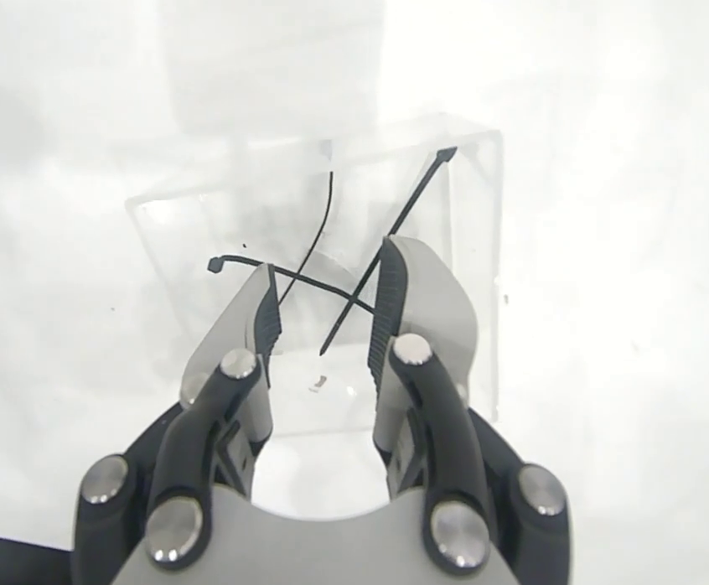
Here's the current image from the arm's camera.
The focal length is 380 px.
Between the spot at <361, 32> and the spot at <132, 370>, the lens is nearest to the spot at <361, 32>.
The spot at <463, 269> lies at roughly 14.6 cm from the camera.
From the lens, the spot at <157, 392> is about 18.0 cm away.
The vector from the spot at <568, 115> to the spot at <134, 140> has a length of 14.2 cm.
From the viewpoint, the spot at <666, 428> is farther than the spot at <134, 140> by approximately 7.4 cm.
